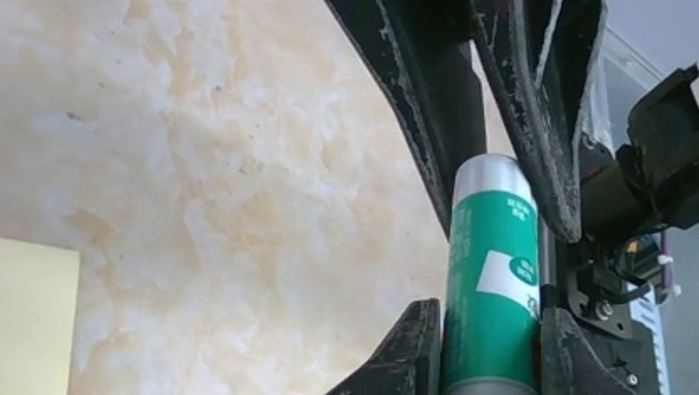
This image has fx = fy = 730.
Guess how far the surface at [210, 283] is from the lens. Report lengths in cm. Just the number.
36
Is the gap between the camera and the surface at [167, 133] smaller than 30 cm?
no
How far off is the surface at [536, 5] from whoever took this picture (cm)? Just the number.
18
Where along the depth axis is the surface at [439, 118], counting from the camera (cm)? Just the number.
17
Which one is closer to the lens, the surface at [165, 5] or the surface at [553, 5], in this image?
surface at [553, 5]
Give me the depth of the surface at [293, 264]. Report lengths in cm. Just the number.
39
